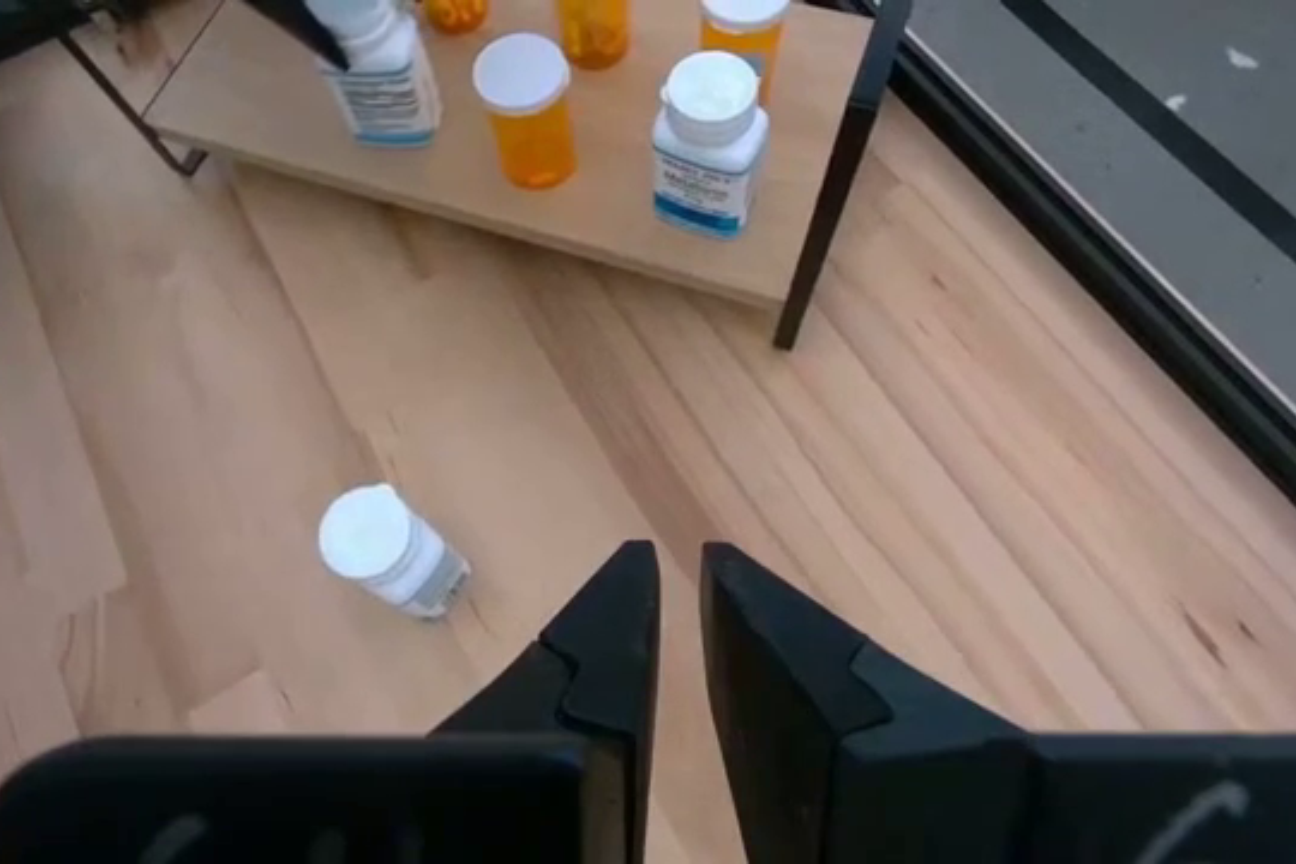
Query: Whats the length of the white bottle at (709, 123)
Tell me briefly.
Result: 8.5 centimeters.
Query: Could a parallel gripper set to 2 centimeters close around the white bottle at (709, 123)?
Result: No
